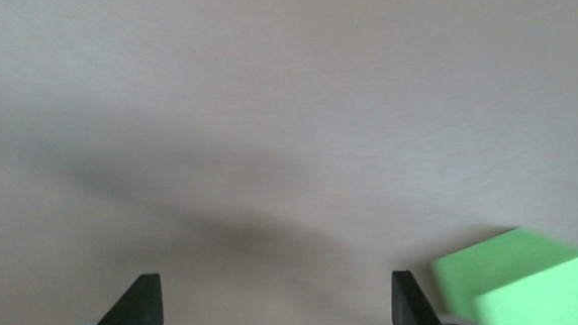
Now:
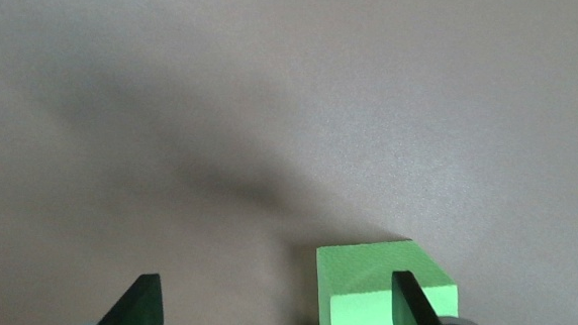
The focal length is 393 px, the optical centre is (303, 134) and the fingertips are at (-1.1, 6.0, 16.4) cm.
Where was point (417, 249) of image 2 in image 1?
[530, 234]
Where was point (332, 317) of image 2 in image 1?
[487, 315]
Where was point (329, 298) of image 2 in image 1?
[472, 300]
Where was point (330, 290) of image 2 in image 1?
[468, 293]
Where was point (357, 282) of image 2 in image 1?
[493, 278]
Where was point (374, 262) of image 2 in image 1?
[496, 257]
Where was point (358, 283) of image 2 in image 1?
[493, 278]
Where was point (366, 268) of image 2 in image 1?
[491, 265]
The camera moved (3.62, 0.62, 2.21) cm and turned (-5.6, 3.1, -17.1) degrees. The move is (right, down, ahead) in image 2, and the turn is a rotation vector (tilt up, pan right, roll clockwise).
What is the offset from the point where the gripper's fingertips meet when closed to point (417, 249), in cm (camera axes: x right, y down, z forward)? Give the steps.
Match in image 1: (530, 234)
Lens distortion: small
Corrected for the turn = (530, 234) rotated by (5.6, -3.1, 17.1) degrees = (466, 248)
Shift in x = 466 − 417 = 49 px
Pixels from centre = 466 − 303 = 163 px
Depth = (focal length × move right − pixels from centre × move ahead) ÷ shift = (393 × 3.62 − 163 × 2.21) ÷ 49 = (1422.66 − 360.23) ÷ 49 = 1062.43 ÷ 49 = 21.7 cm
Right of the camera = (x − centre x) × depth ÷ focal length = (417 − 303) × 21.7 ÷ 393 = 6.3 cm
Down from the camera = (y − centre y) × depth ÷ focal length = (249 − 134) × 21.7 ÷ 393 = 6.3 cm
From the fingertips = (right, down, depth) − fingertips = (6.3, 6.3, 21.7) − (-1.1, 6.0, 16.4) = (7.4, 0.3, 5.3) cm
Between the fingers? no
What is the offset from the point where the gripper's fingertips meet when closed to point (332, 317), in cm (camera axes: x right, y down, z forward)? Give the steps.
Match in image 1: (487, 315)
Lens distortion: small
Corrected for the turn = (487, 315) rotated by (5.6, -3.1, 17.1) degrees = (403, 307)
Shift in x = 403 − 332 = 71 px
Pixels from centre = 403 − 303 = 100 px
Depth = (focal length × move right − pixels from centre × move ahead) ÷ shift = (393 × 3.62 − 100 × 2.21) ÷ 71 = (1422.66 − 221) ÷ 71 = 1201.66 ÷ 71 = 16.9 cm
Right of the camera = (x − centre x) × depth ÷ focal length = (332 − 303) × 16.9 ÷ 393 = 1.2 cm
Down from the camera = (y − centre y) × depth ÷ focal length = (317 − 134) × 16.9 ÷ 393 = 7.9 cm
From the fingertips = (right, down, depth) − fingertips = (1.2, 7.9, 16.9) − (-1.1, 6.0, 16.4) = (2.3, 1.9, 0.5) cm
Between the fingers? no
